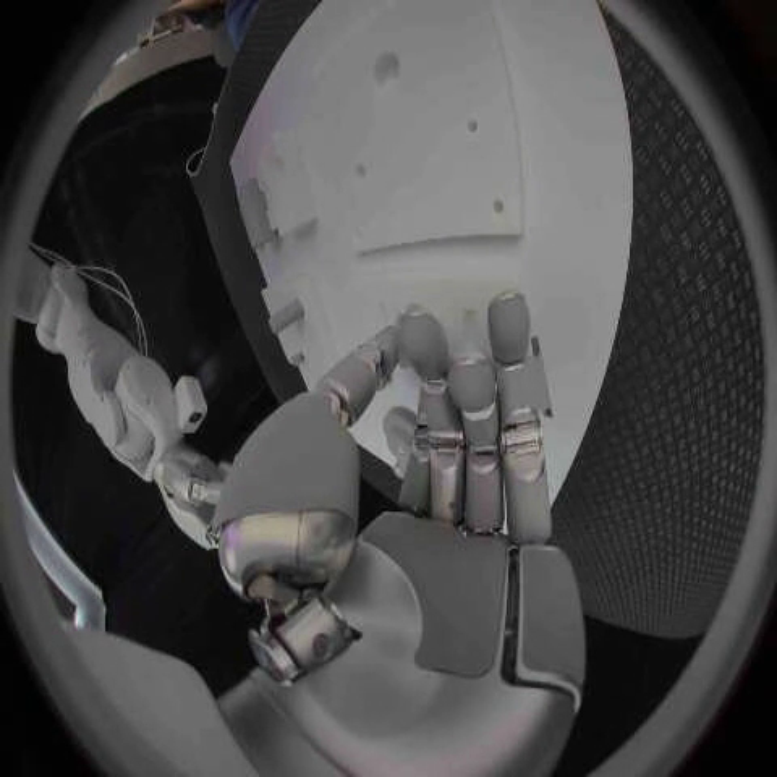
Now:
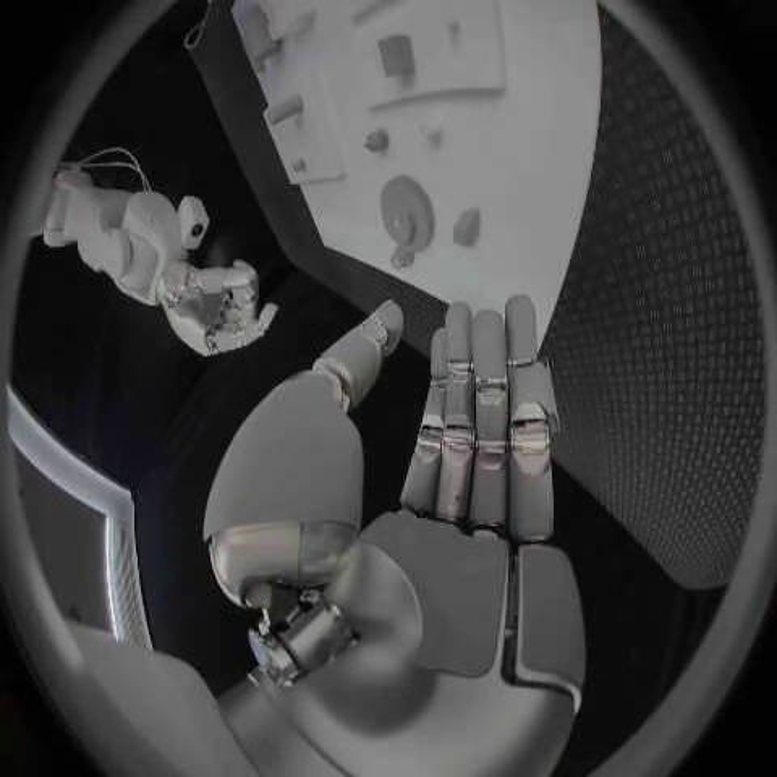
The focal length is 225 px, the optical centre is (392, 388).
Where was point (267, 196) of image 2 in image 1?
[259, 347]
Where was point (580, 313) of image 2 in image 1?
[568, 520]
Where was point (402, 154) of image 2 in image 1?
[407, 393]
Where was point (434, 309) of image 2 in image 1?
hidden
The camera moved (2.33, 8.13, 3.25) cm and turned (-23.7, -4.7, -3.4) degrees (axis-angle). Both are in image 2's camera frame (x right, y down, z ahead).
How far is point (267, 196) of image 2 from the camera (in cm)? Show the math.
Same point in image 1: (259, 347)
Lens distortion: too large to triangulate
Estimated depth: about 46.3 cm
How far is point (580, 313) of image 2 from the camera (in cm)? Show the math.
Same point in image 1: (568, 520)
Lens distortion: too large to triangulate
Estimated depth: about 12.7 cm
